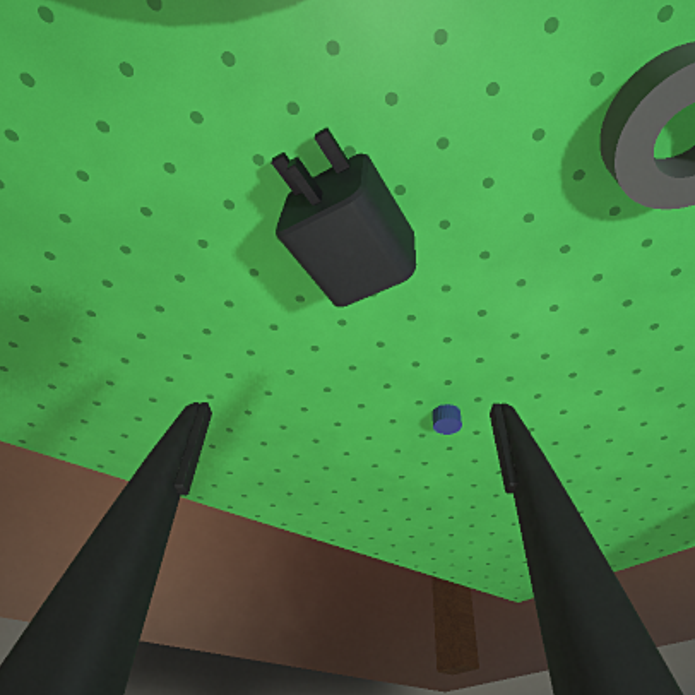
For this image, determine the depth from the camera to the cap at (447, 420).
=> 32.5 cm
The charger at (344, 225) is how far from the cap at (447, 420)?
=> 18.7 cm
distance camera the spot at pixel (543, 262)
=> 23.8 cm
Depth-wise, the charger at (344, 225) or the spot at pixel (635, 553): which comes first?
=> The charger at (344, 225)
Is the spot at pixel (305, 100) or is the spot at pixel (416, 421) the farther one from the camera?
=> The spot at pixel (416, 421)
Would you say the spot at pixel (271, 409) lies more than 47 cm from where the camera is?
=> No
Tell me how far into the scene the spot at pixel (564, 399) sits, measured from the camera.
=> 32.0 cm
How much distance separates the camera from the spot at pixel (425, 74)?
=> 17.7 cm
